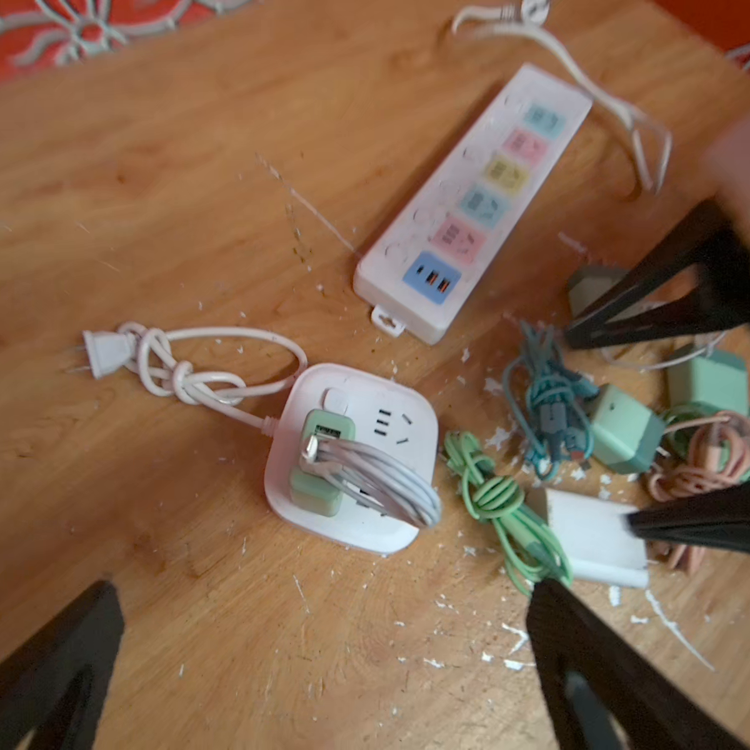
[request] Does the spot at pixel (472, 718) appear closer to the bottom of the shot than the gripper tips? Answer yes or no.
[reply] yes
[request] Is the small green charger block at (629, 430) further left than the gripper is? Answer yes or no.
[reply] no
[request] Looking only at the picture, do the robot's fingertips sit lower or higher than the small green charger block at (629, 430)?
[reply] lower
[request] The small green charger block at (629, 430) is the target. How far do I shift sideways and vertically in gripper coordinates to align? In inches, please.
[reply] right by 8.1 inches, then down by 3.0 inches
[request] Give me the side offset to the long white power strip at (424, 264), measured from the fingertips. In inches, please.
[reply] right by 3.1 inches
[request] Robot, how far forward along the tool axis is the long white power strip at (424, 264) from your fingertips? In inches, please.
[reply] 9.9 inches
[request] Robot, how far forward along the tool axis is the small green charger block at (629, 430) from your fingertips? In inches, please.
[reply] 6.5 inches
